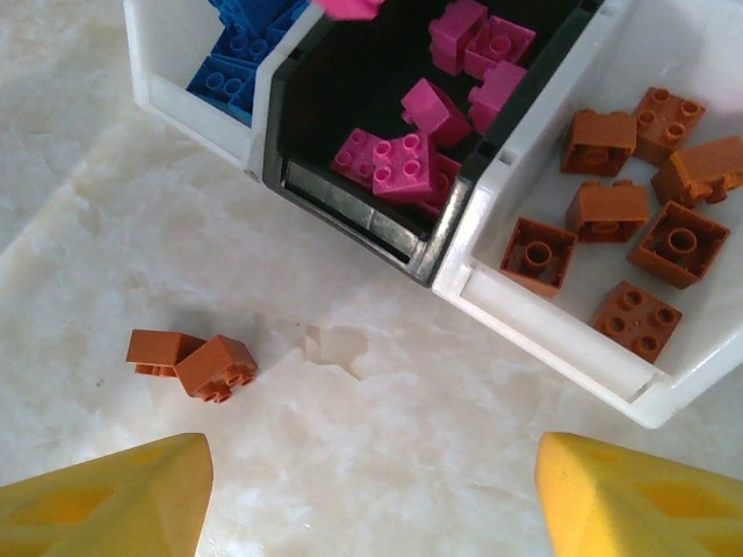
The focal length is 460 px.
- If a person looks straight into the lens, is the pink lego located at (489, 98) on their right side relative to the orange lego located at (601, 139)?
= yes
- In the camera's image, would moving the pink lego located at (489, 98) straight to the right head it toward the orange lego located at (601, 139)?
= yes
- After a vertical cut through the gripper's center, which piece, right or left, should I keep to get rid of the orange-brown lego located at (682, 244)?
= left
